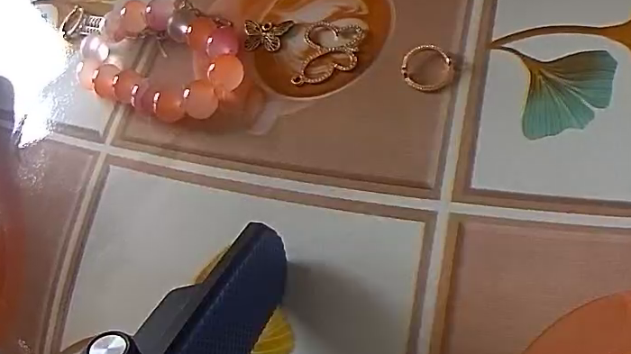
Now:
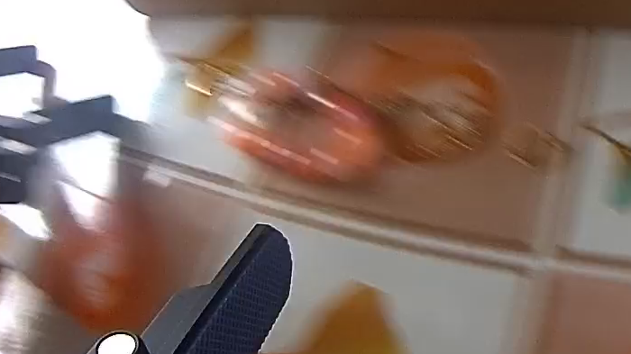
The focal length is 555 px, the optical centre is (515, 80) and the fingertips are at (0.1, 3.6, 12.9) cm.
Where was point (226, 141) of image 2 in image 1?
[87, 87]
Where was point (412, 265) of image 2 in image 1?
[296, 218]
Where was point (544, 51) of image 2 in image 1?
out of view
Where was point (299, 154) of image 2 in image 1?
[164, 95]
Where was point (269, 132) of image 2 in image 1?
[129, 72]
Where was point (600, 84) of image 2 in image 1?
out of view
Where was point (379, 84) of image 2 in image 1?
[251, 7]
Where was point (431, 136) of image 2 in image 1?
[312, 64]
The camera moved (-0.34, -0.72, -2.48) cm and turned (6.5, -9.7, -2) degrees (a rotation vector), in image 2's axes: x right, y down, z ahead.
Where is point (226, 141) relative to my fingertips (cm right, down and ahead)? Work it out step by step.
Match in image 1: (87, 87)
Lens distortion: too large to triangulate
Depth ≈ 17.3 cm
Right of the camera ≈ -10.0 cm
Down from the camera ≈ 2.1 cm
From the fingertips = (right, down, depth) − fingertips = (-10.0, 2.1, 17.3) − (0.1, 3.6, 12.9) = (-10.1, -1.5, 4.4) cm
Would the fingertips close on that exact spot? no
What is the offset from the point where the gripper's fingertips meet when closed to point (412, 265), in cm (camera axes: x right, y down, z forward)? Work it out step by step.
Match in image 1: (296, 218)
Lens distortion: too large to triangulate
Depth ≈ 14.1 cm
Right of the camera ≈ -2.8 cm
Down from the camera ≈ 5.0 cm
From the fingertips = (right, down, depth) − fingertips = (-2.8, 5.0, 14.1) − (0.1, 3.6, 12.9) = (-2.9, 1.4, 1.2) cm
Would the fingertips close on that exact spot? maybe
